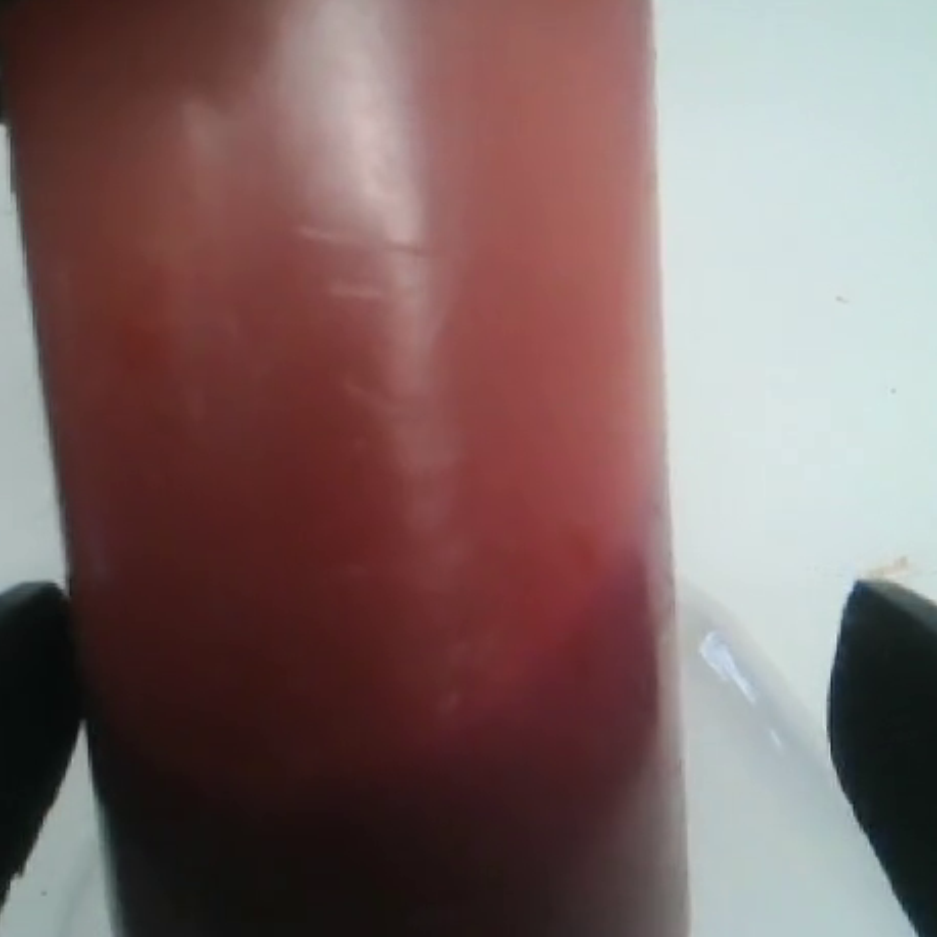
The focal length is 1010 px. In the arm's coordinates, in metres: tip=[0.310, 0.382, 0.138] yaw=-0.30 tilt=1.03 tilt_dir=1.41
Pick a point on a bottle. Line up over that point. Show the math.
Bottle: pixel (359, 483)
Where the gripper would land: (449, 706)
Error right in the picture ≈ 0.000 m
Error up in the picture ≈ 0.002 m
Picture right, in the arm's axes = (cos(yaw), sin(yaw)) = (cos(-0.30), sin(-0.30)) = (0.955, -0.296)
Picture up, in the arm's axes = (-sin(yaw), cos(yaw)) = (0.296, 0.955)
Move = error right × picture right + error up × picture up = 0.000 × (0.955, -0.296) + 0.002 × (0.296, 0.955) = (0.001, 0.002) m
Target = tip + move = (0.310, 0.382) + (0.001, 0.002) = (0.311, 0.384) m
Distance to move = √(0.001² + 0.002²) = 0.002 m
Already lined up (within 0.02 m)? 0.002 < 0.02, so yes
